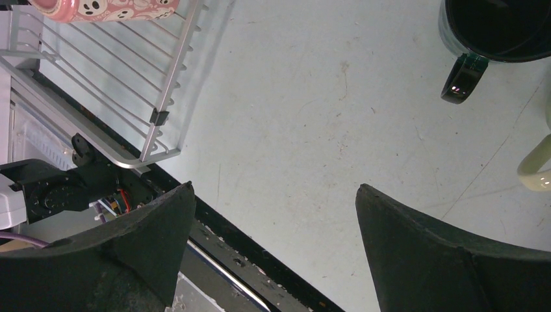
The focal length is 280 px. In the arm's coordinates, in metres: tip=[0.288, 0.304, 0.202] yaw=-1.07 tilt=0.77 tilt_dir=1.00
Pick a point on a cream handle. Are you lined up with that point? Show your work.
Cream handle: pixel (534, 179)
Going straight down, the gripper lands at: (346, 135)
Offset right in the image ≈ 0.148 m
Offset up in the image ≈ -0.010 m
Image right, in the arm's axes = (cos(yaw), sin(yaw)) = (cos(-1.07), sin(-1.07)) = (0.480, -0.877)
Image up, in the arm's axes = (-sin(yaw), cos(yaw)) = (0.877, 0.480)
Move = offset right × image right + offset up × image up = 0.148 × (0.480, -0.877) + (-0.010) × (0.877, 0.480) = (0.062, -0.135) m
Target = tip + move = (0.288, 0.304) + (0.062, -0.135) = (0.350, 0.169) m
Distance to move = √(0.062² + (-0.135)²) = 0.149 m
Lined up (within 0.02 m)? 0.149 ≥ 0.02, so no
